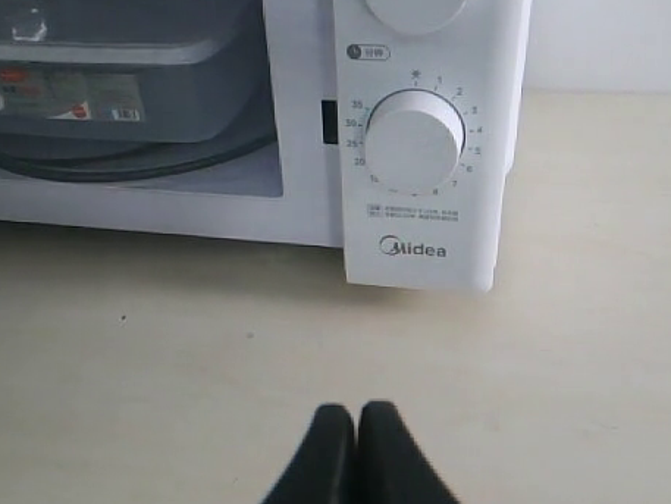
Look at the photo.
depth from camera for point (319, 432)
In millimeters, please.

roughly 103 mm

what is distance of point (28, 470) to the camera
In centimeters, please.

roughly 32.3 cm

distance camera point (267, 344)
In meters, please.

roughly 0.380 m

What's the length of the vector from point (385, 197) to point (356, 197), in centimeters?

roughly 1.5 cm

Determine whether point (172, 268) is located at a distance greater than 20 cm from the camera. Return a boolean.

true

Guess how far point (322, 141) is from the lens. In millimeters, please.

roughly 377 mm

